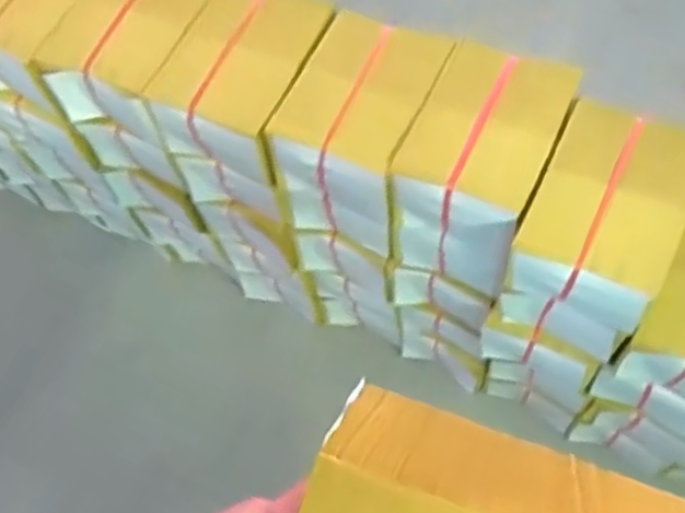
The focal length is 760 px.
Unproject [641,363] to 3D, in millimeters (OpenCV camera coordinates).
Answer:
(357, 128, 880)

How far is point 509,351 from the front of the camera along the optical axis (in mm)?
1024

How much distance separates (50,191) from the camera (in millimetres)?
1417

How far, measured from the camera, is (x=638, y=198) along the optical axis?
79.7cm

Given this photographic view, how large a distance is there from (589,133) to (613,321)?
0.701ft

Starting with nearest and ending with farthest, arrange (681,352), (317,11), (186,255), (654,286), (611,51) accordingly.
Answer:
(654,286)
(681,352)
(317,11)
(186,255)
(611,51)

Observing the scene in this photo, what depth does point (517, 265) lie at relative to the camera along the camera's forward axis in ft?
2.649

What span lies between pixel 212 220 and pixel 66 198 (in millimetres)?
386

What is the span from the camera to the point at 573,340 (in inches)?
37.05

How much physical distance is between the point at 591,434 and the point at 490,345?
0.295 metres

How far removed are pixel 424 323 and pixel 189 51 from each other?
1.730 ft

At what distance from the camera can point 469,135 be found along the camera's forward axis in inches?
34.13

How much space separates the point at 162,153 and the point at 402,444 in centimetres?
76.4

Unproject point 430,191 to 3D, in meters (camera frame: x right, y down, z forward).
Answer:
(0.101, -0.074, 0.861)

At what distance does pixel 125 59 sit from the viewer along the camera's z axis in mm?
982

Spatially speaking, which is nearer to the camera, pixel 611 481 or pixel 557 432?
pixel 611 481

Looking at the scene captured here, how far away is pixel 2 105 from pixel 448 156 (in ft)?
2.178

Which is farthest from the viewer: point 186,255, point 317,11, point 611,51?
point 611,51

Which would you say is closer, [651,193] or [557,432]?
[651,193]

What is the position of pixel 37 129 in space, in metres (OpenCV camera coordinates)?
(-0.435, -0.182, 1.127)

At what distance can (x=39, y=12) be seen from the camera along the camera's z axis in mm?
1015

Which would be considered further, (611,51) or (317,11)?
(611,51)

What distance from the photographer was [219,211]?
3.679ft
